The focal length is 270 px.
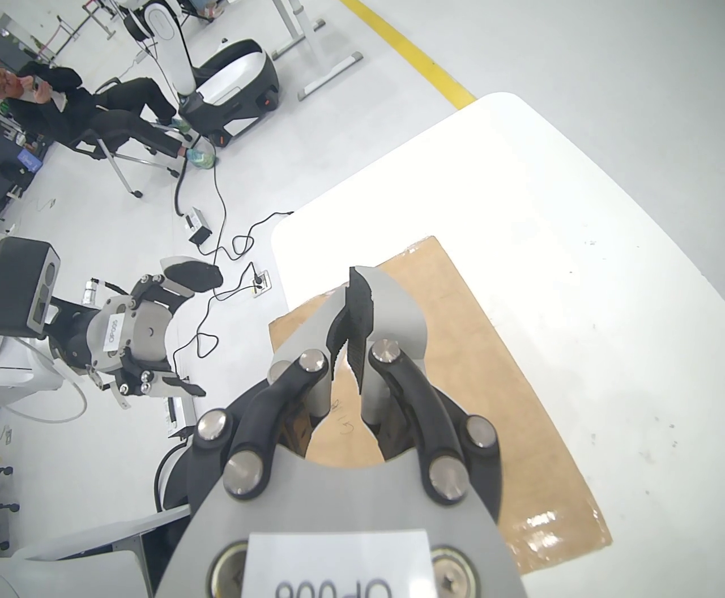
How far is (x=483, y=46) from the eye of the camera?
4.465 feet

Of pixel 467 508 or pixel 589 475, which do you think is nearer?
pixel 467 508

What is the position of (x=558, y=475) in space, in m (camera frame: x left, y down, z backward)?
(-0.164, 0.149, -0.199)

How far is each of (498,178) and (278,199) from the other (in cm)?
130.6

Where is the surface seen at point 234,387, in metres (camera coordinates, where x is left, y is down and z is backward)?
(0.544, 0.461, -1.249)

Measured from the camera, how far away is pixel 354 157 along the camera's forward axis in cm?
143.9

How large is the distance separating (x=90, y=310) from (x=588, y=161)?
27.92 inches

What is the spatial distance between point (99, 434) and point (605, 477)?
7.266 feet

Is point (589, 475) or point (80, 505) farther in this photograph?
point (80, 505)

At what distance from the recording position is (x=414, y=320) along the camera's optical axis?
10.0cm

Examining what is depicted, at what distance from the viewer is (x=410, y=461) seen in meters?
0.061

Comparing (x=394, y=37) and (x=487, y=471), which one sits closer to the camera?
(x=487, y=471)

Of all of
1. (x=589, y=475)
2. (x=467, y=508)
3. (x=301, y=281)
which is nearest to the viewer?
(x=467, y=508)

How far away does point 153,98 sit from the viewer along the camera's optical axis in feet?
5.630

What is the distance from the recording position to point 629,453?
0.293 meters

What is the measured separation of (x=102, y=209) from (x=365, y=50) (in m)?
2.522

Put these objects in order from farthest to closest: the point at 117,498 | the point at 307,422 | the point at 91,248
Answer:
the point at 91,248 → the point at 117,498 → the point at 307,422

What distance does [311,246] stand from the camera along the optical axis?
1.916 ft

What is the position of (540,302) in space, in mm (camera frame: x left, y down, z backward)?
(-275, 21, -385)

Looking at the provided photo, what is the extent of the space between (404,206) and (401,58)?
5.266 ft

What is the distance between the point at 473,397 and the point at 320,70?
7.379 feet

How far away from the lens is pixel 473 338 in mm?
256

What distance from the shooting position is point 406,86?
1472 mm
